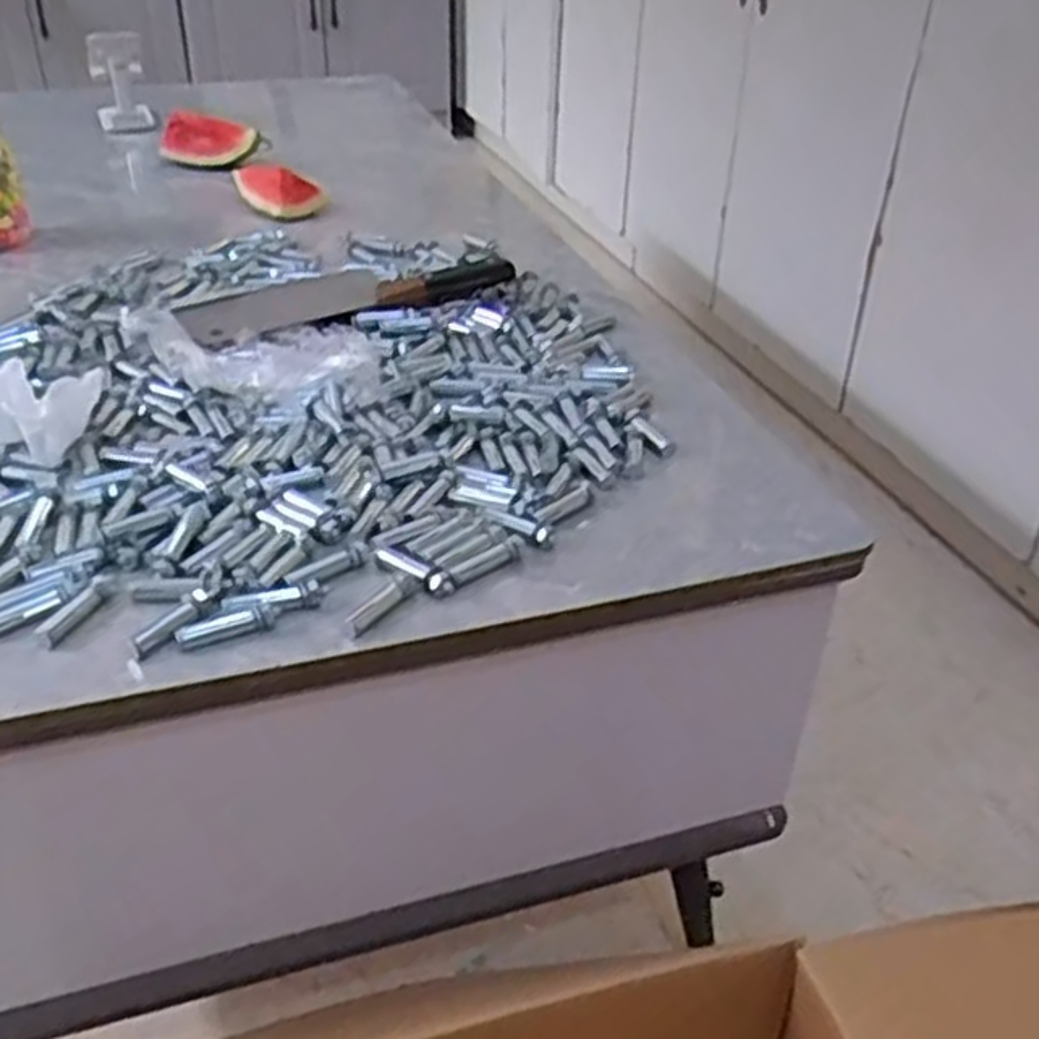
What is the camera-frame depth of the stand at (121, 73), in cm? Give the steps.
Edge pixels: (110, 31), (130, 133)
Real size parallel to the image plane ≈ 14.1 cm
Size in the image = √((130 - 110)² + (133 - 31)²) = 104 px
Focal length ≈ 1040 px
Distance = focal length × real size / size in the image = 1040 × 14.1 / 104 = 141.0 cm
